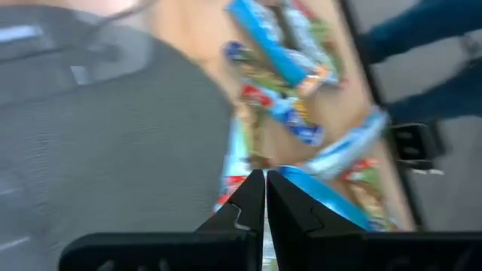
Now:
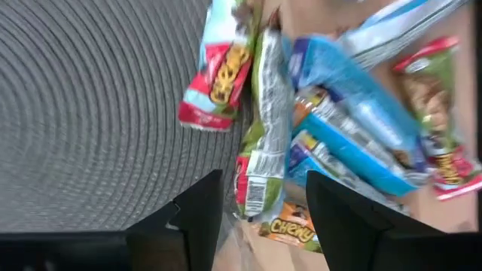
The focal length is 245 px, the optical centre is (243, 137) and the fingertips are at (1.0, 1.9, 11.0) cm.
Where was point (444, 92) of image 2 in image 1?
[377, 193]
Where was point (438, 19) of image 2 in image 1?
[359, 153]
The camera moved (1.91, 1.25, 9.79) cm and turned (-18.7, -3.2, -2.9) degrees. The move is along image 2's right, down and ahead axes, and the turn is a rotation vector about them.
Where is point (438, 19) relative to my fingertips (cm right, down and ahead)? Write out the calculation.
In image 1: (359, 153)
Lens distortion: small
Without the rotation = (359, 153) rotated by (18.7, 3.2, 2.9) degrees = (381, 78)
Disparity in y = 78 - 19 = 59 px
Pixels from centre = 78 - 137 = -59 px
Depth = (focal length * move down - pixels from centre * move ahead) / disparity = (245 * 1.25 - (-59) * 9.79) / 59 = (306.25 - (-577.61)) / 59 = 883.86 / 59 = 15.0 cm
Right of the camera ≈ 12.1 cm
Down from the camera ≈ -7.3 cm
Offset = (right, down, depth) - fingertips = (12.1, -7.3, 15.0) - (1.0, 1.9, 11.0) = (11.1, -9.2, 4.0) cm
Between the fingers? no
